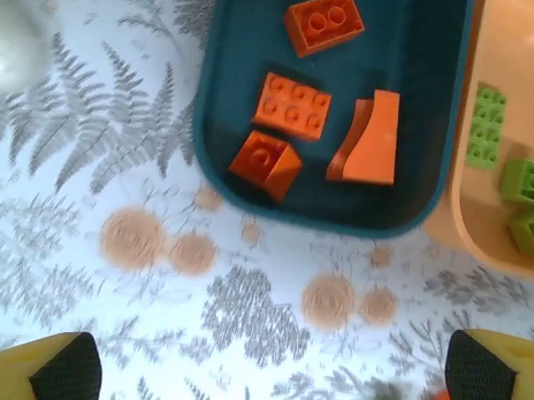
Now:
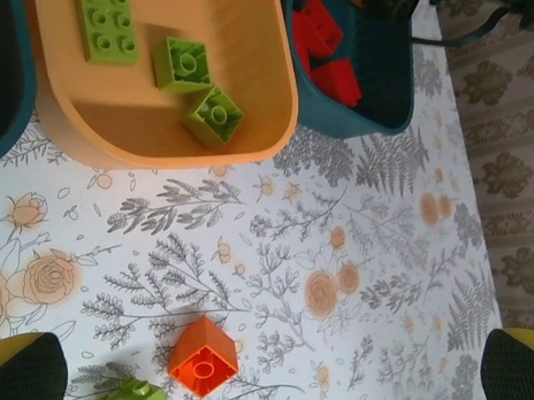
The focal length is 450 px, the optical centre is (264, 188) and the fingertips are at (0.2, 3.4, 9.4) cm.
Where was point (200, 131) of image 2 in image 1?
[521, 238]
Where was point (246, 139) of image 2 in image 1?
out of view
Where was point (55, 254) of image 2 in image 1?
[386, 291]
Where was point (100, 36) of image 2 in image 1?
[475, 146]
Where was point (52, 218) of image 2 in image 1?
[393, 266]
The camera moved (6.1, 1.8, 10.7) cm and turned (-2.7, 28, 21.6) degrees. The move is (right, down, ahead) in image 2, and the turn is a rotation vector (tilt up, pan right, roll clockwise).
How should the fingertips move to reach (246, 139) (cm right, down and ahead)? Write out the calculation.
Match in image 1: out of view, so can't triangulate
Depth by eye ~ 31.4 cm
Right of the camera = (x - centre x) * depth / focal length = (246 - 264) * 31.4 / 450 = -1.3 cm
Down from the camera = (y - centre y) * depth / focal length = (139 - 188) * 31.4 / 450 = -3.4 cm
Offset = (right, down, depth) - fingertips = (-1.3, -3.4, 31.4) - (0.2, 3.4, 9.4) = (-1.5, -6.8, 22.0) cm
Is that point where the fingertips would close? no
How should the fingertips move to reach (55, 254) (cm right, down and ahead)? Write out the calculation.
Match in image 1: (386, 291)
Lens distortion: small
Without the rotation = (386, 291) rotated by (2.7, -28, -21.6) degrees = (191, 257)
Disparity in x = 191 - 55 = 136 px
Pixels from centre = 191 - 264 = -73 px
Depth = (focal length * move right - pixels from centre * move ahead) / disparity = (450 * 6.1 - (-73) * 10.7) / 136 = (2745 - (-781.1)) / 136 = 3526.1 / 136 = 25.9 cm
Right of the camera = (x - centre x) * depth / focal length = (55 - 264) * 25.9 / 450 = -12.0 cm
Down from the camera = (y - centre y) * depth / focal length = (254 - 188) * 25.9 / 450 = 3.8 cm
Offset = (right, down, depth) - fingertips = (-12.0, 3.8, 25.9) - (0.2, 3.4, 9.4) = (-12.2, 0.4, 16.5) cm
Is that point where the fingertips would close? no
